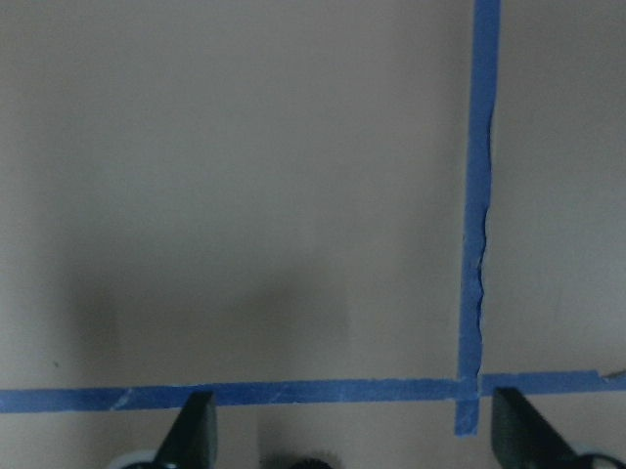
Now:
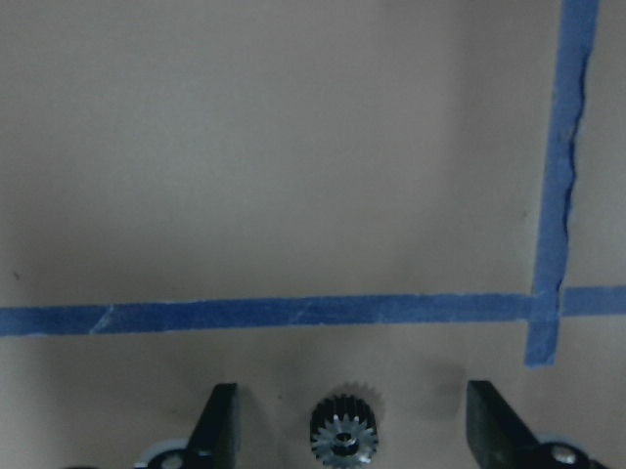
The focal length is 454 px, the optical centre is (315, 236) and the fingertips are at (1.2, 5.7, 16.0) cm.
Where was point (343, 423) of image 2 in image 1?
out of view
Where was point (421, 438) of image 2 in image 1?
out of view
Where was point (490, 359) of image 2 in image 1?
[428, 430]
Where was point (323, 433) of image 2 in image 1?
out of view
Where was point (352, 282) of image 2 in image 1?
[319, 370]
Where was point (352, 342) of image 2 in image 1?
[319, 417]
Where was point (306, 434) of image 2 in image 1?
out of view
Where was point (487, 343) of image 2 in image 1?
[424, 417]
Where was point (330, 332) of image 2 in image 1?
[301, 410]
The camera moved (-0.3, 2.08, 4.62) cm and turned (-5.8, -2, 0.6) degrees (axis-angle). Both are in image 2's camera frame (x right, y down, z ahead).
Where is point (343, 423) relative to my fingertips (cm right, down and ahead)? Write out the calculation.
Same point in image 1: out of view, so can't triangulate
Depth ≈ 14.7 cm
Right of the camera = (x − centre x) × depth / focal length = (343 − 315) × 14.7 / 454 = 0.9 cm
Down from the camera = (y − centre y) × depth / focal length = (423 − 236) × 14.7 / 454 = 6.1 cm
From the fingertips = (right, down, depth) − fingertips = (0.9, 6.1, 14.7) − (1.2, 5.7, 16.0) = (-0.3, 0.4, -1.3) cm
Would the fingertips close on that exact spot? yes
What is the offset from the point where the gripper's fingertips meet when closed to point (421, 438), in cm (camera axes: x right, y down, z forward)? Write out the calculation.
Same point in image 1: out of view, so can't triangulate
Depth ≈ 15.8 cm
Right of the camera = (x − centre x) × depth / focal length = (421 − 315) × 15.8 / 454 = 3.7 cm
Down from the camera = (y − centre y) × depth / focal length = (438 − 236) × 15.8 / 454 = 7.0 cm
From the fingertips = (right, down, depth) − fingertips = (3.7, 7.0, 15.8) − (1.2, 5.7, 16.0) = (2.5, 1.3, -0.2) cm
Would the fingertips close on that exact spot? maybe
